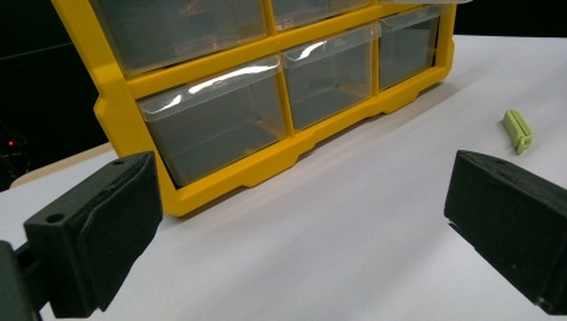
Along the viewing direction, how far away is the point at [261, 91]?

25.5 cm.

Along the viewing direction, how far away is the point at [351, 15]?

27.1 cm.

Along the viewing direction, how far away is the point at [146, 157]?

8.6 cm.

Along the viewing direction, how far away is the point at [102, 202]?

6.6 cm.

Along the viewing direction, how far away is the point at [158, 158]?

21.8 cm.

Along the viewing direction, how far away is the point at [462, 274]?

16.6 cm.

